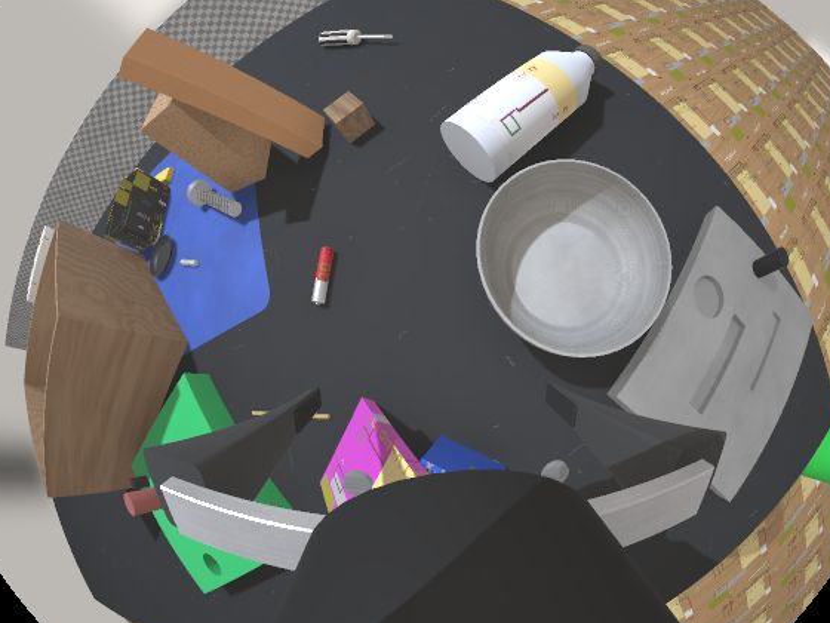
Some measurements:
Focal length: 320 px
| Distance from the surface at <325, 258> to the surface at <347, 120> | 127 millimetres |
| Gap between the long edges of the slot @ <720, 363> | 15 millimetres |
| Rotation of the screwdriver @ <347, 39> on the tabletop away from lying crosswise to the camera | 28° |
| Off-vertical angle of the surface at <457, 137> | 0° |
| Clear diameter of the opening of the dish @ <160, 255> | 55 millimetres |
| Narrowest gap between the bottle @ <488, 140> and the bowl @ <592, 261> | 24 millimetres |
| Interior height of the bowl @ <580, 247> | 45 millimetres |
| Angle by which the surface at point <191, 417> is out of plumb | 90° |
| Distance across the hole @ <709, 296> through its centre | 30 millimetres |
